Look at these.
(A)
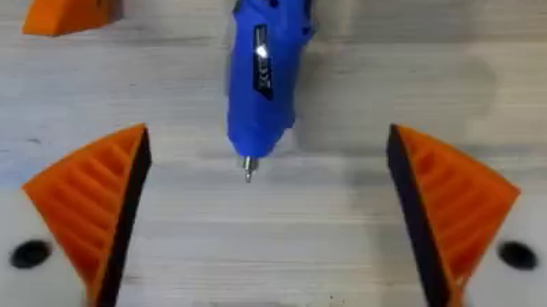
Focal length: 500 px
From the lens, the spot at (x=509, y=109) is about 14.9 inches away.
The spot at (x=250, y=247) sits 16.9 inches from the camera.
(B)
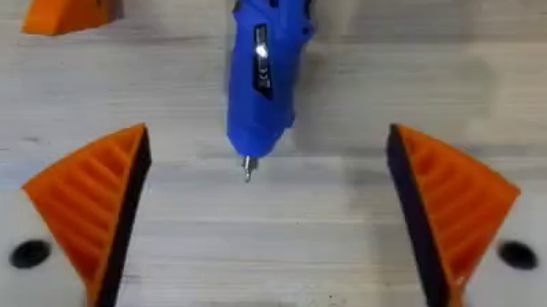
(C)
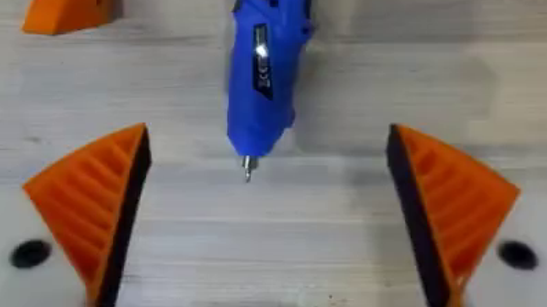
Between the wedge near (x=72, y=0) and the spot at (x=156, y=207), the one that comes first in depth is the wedge near (x=72, y=0).
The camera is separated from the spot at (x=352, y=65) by 14.7 inches.
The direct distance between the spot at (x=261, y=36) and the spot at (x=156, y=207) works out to 7.0 inches.
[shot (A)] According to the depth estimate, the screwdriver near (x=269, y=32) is 12.9 inches from the camera.
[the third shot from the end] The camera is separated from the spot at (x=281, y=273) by 17.1 inches.
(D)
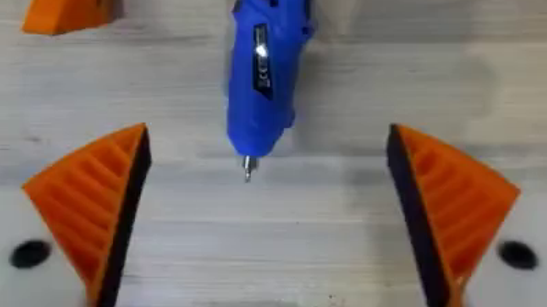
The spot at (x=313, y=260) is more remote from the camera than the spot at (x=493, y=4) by 3.0 inches.
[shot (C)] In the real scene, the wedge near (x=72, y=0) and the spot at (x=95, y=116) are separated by 4.6 inches, point to point.
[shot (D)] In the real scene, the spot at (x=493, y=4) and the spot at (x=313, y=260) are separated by 9.6 inches, point to point.
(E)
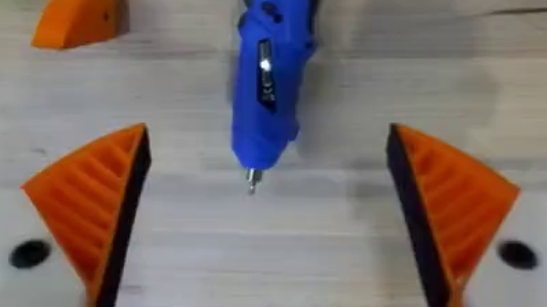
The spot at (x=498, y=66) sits 14.5 inches from the camera.
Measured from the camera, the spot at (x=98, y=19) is 13.3 inches away.
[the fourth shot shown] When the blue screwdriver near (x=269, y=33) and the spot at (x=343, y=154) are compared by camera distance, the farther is the spot at (x=343, y=154).
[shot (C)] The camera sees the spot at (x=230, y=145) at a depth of 15.7 inches.
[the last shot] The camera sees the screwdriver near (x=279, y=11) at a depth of 12.9 inches.
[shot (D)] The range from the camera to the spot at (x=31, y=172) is 16.5 inches.
